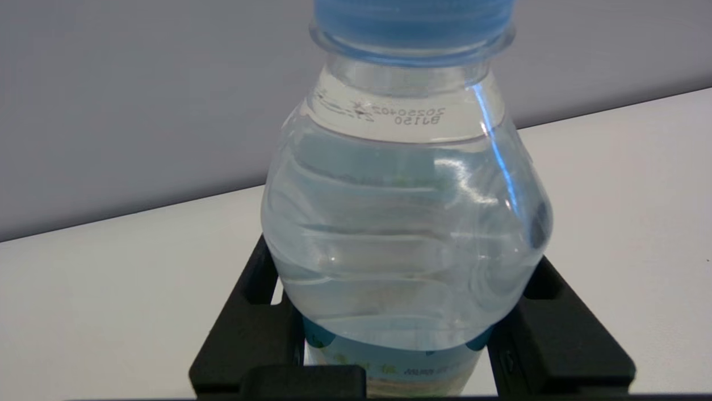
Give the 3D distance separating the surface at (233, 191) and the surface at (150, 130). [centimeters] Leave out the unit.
7.8
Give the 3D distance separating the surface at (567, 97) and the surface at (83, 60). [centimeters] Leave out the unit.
36.0
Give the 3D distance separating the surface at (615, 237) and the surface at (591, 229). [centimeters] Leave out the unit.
1.5
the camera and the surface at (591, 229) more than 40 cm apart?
nope
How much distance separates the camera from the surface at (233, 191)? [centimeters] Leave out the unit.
30.9
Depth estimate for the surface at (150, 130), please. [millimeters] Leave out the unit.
257
